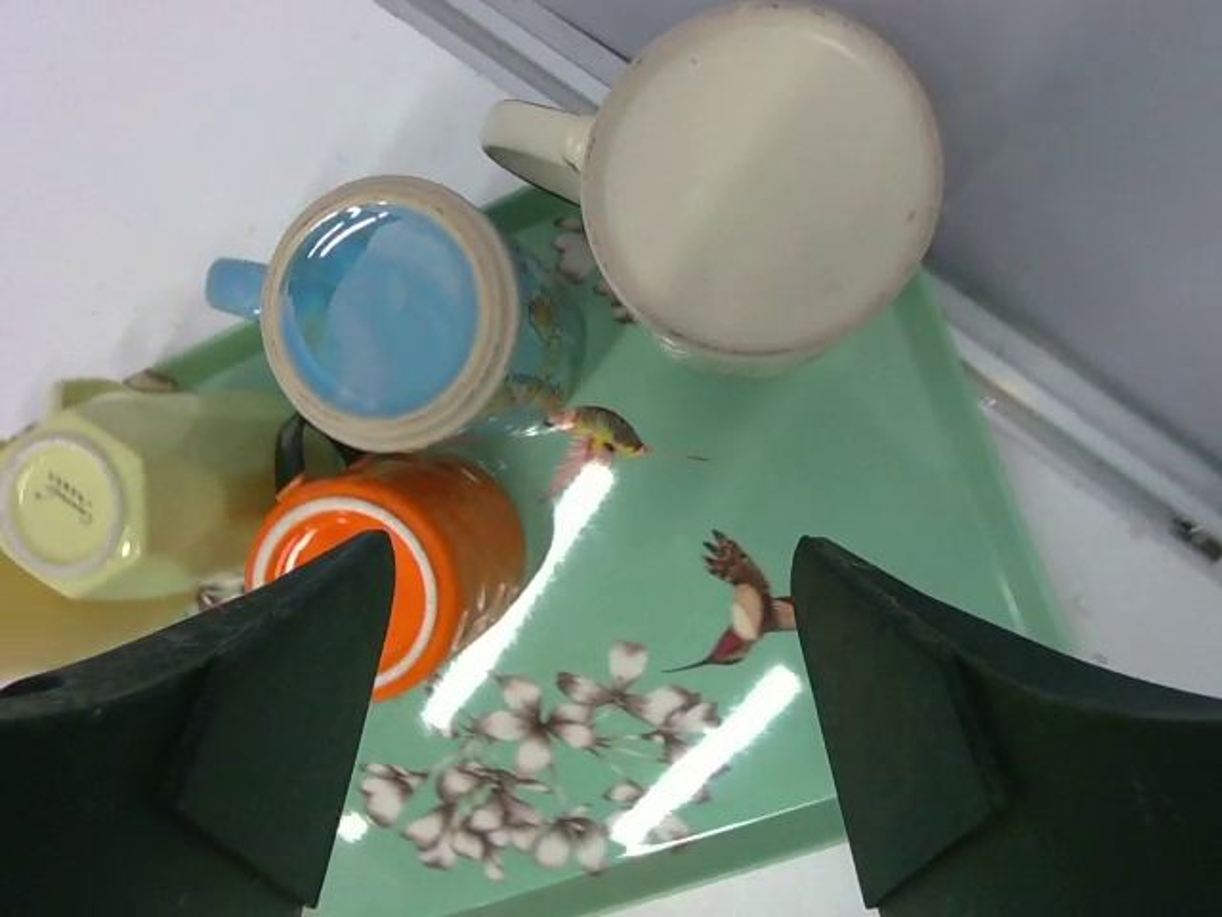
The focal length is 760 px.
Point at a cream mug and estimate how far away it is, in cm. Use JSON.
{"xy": [138, 495], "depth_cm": 24.5}
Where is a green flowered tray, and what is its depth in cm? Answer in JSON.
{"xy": [566, 774], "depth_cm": 34.5}
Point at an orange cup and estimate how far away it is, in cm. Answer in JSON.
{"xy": [451, 524], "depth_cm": 27.2}
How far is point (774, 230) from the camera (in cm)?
21.0
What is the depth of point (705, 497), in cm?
32.7
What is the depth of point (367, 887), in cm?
36.5
